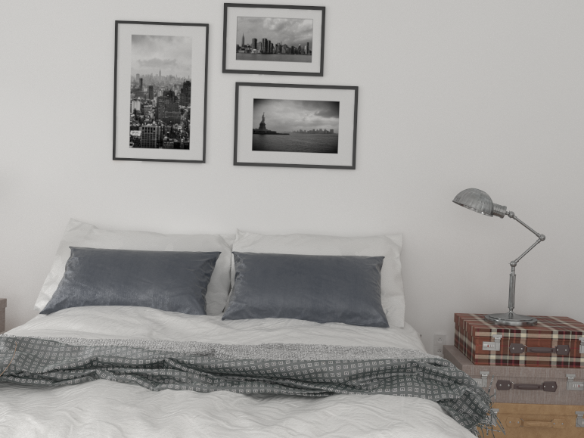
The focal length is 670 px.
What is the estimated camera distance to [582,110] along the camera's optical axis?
393 cm

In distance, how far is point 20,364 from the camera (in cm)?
215

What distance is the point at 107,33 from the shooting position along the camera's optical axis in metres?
4.02

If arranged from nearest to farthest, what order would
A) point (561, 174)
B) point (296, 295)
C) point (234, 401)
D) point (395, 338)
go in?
point (234, 401), point (395, 338), point (296, 295), point (561, 174)

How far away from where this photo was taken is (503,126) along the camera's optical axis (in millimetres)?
3943

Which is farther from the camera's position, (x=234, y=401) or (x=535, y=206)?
(x=535, y=206)

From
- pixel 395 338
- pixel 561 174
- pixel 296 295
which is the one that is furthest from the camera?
pixel 561 174

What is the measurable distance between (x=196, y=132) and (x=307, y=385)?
225cm

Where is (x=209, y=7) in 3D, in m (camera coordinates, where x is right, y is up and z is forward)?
(-0.48, 1.24, 4.00)

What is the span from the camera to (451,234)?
3.96 metres

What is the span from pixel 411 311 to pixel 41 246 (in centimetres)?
223

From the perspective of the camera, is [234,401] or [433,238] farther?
[433,238]

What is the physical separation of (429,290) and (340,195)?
778mm

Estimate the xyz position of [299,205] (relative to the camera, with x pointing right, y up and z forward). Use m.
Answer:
(0.05, 0.08, 3.99)

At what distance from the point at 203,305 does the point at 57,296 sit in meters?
0.72

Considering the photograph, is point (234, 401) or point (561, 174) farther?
point (561, 174)

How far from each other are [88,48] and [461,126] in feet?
7.35

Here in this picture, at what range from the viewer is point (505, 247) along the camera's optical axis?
3.95m

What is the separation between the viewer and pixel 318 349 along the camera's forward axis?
8.42ft

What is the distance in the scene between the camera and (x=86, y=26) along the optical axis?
13.2 feet

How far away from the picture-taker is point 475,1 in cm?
394

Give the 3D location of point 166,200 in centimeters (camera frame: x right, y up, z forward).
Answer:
(-75, 11, 402)

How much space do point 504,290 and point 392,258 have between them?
30.0 inches
